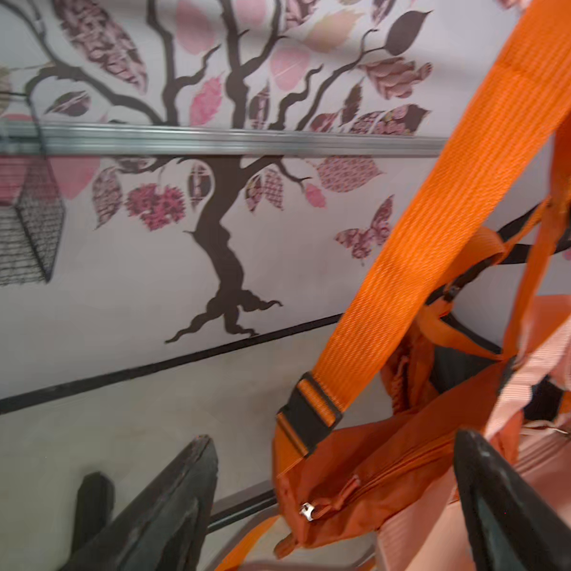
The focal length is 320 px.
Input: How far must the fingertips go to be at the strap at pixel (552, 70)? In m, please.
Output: The gap between the jaw tips and the strap at pixel (552, 70) is about 0.168 m.
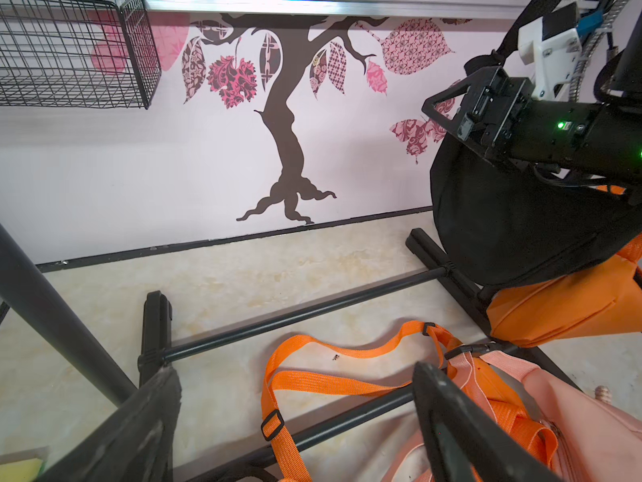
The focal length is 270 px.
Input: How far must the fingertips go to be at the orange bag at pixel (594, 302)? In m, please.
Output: The gap between the jaw tips and the orange bag at pixel (594, 302) is about 0.397 m.
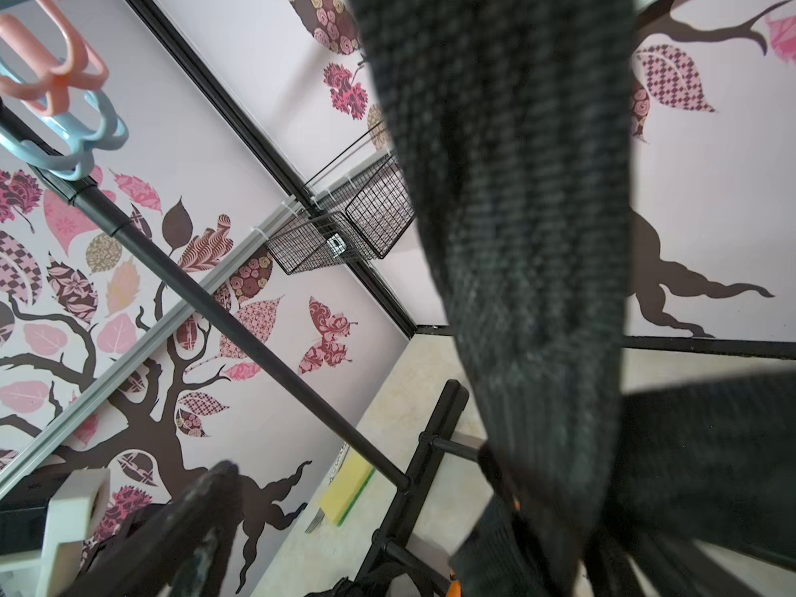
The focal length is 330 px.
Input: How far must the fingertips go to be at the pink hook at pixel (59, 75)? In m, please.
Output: The gap between the jaw tips and the pink hook at pixel (59, 75) is about 0.267 m.
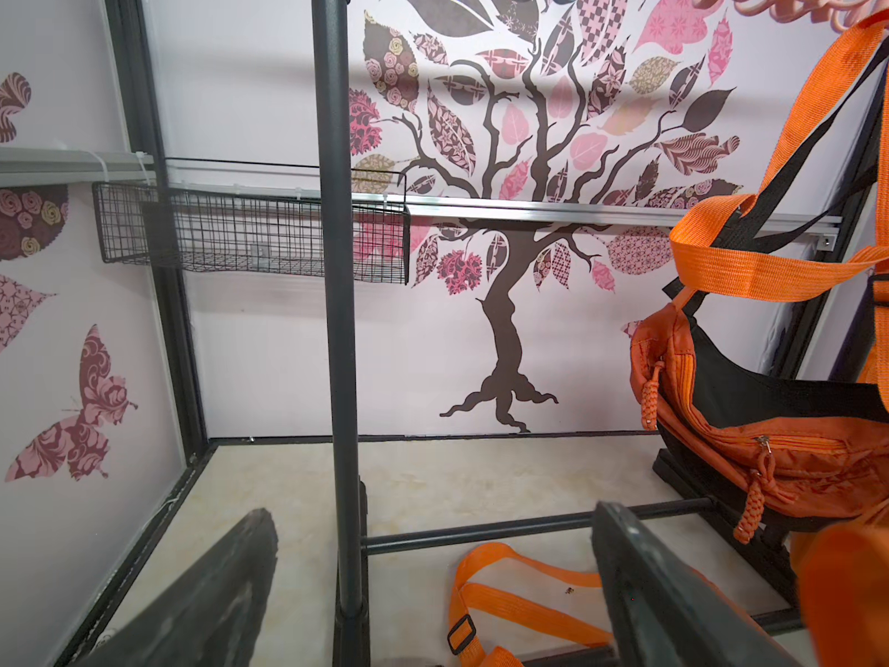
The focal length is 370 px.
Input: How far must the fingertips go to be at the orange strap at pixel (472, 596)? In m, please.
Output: The gap between the jaw tips and the orange strap at pixel (472, 596) is about 0.431 m.
